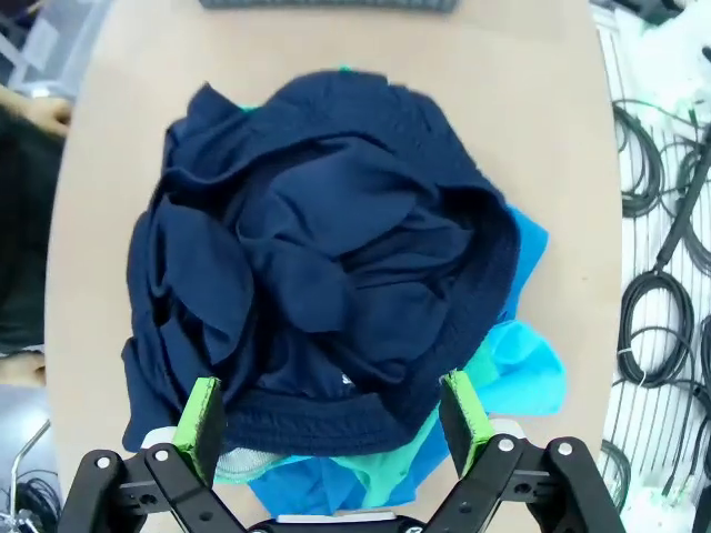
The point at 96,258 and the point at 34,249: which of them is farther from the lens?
the point at 34,249
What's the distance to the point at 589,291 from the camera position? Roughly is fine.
~35 centimeters
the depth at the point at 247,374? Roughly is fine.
~20 centimeters
